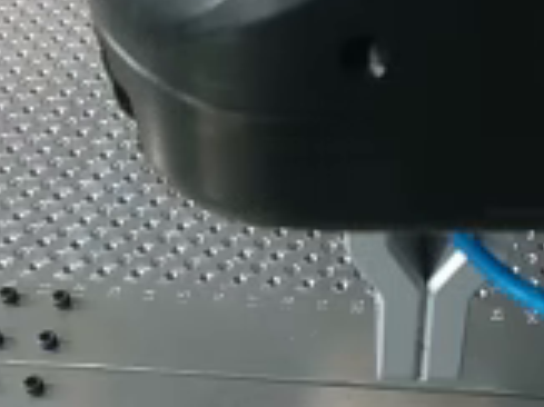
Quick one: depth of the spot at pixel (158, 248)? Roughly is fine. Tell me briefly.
610 mm.
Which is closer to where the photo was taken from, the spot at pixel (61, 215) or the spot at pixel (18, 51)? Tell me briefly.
The spot at pixel (61, 215) is nearer.
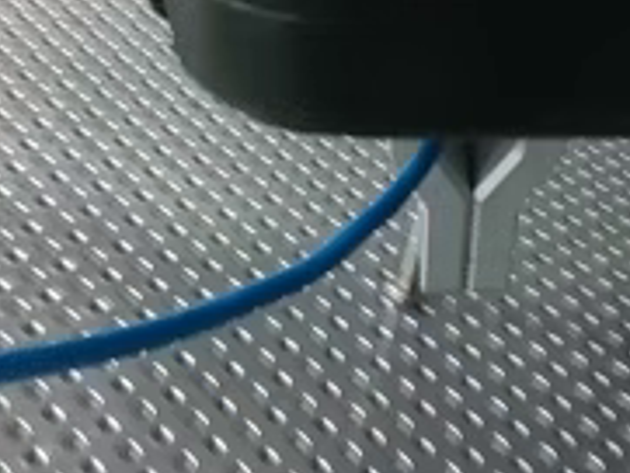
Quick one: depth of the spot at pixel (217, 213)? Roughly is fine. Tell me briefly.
513 mm.
